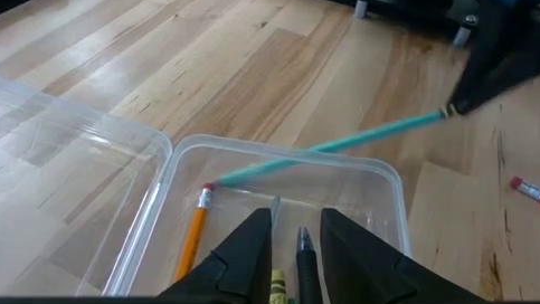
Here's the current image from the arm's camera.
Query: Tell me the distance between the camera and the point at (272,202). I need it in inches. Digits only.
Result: 8.9
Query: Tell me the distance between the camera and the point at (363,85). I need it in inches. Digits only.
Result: 12.5
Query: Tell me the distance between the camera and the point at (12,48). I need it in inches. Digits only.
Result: 12.5
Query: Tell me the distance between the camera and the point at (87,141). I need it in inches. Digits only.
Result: 9.9
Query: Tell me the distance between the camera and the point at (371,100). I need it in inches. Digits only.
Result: 12.0
